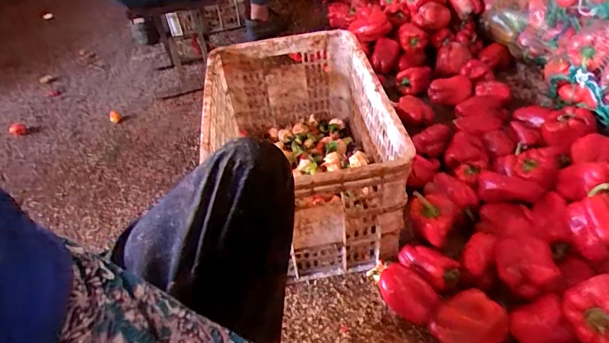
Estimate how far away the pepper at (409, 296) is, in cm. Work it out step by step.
Endpoints: (380, 271), (431, 314)
Physical size ≈ 12.2 cm
Size in pixels = √((431 − 380)² + (314 − 271)²) = 67 px
Focal length ≈ 420 px
Distance from the camera = focal length × physical size ÷ size in pixels = 420 × 12.2 ÷ 67 = 76.5 cm
